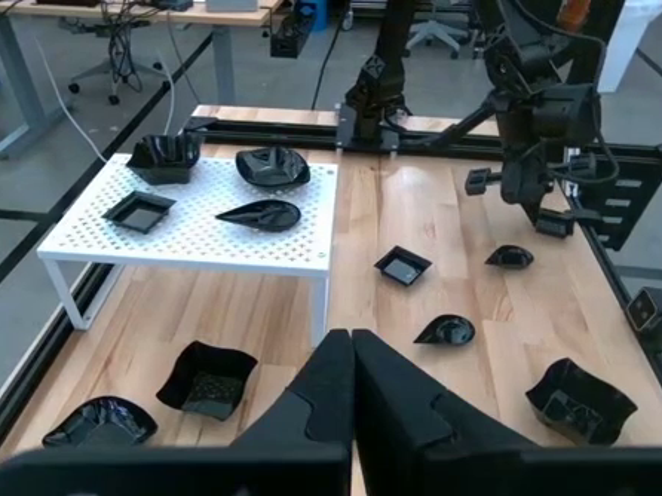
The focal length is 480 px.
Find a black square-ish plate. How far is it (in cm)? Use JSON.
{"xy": [205, 386], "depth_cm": 53.0}
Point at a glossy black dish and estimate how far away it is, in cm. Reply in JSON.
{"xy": [270, 216], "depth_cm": 53.9}
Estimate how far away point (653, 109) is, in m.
3.06
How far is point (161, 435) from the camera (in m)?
0.51
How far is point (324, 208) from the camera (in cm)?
58.7
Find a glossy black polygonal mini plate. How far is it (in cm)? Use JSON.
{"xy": [581, 406], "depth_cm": 50.6}
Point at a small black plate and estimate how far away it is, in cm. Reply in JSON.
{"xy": [135, 214], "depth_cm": 54.9}
